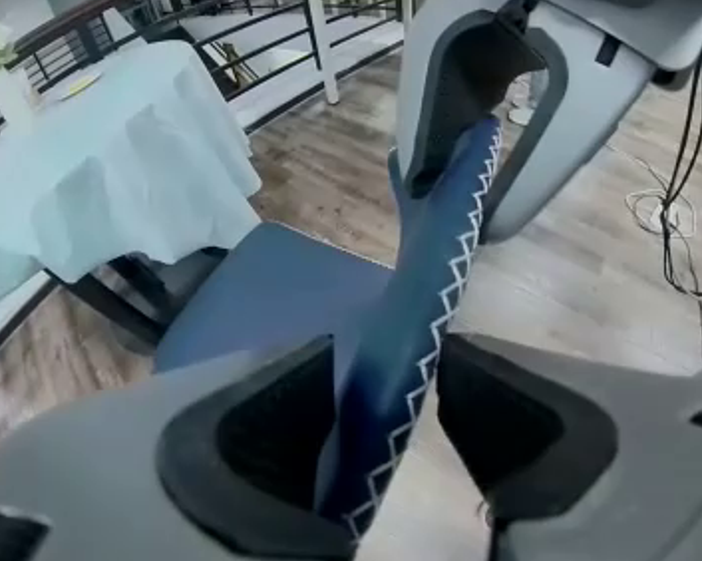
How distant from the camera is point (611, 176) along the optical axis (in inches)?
41.24

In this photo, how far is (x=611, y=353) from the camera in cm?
76.6

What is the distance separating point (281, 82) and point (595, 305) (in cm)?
216.2

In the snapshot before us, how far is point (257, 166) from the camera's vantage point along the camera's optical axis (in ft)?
4.724

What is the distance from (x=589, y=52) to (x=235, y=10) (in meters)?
6.306

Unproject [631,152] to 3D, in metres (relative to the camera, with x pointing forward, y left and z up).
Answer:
(1.083, -1.484, 0.582)

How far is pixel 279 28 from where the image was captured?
97.35 inches

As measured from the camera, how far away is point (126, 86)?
0.476m

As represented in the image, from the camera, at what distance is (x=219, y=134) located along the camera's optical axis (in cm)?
63.2

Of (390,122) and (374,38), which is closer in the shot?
(390,122)

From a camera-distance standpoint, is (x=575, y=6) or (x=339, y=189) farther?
(x=339, y=189)

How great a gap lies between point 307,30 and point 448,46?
2.037m

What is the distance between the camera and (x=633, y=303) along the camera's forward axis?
0.805m

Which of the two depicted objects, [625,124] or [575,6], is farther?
[625,124]

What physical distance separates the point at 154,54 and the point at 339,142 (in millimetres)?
994

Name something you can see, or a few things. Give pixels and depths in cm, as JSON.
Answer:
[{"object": "blue backrest", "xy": [384, 367], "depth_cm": 10.2}]

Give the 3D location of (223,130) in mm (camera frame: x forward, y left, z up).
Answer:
(643, 321, 348)

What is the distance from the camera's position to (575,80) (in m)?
0.071
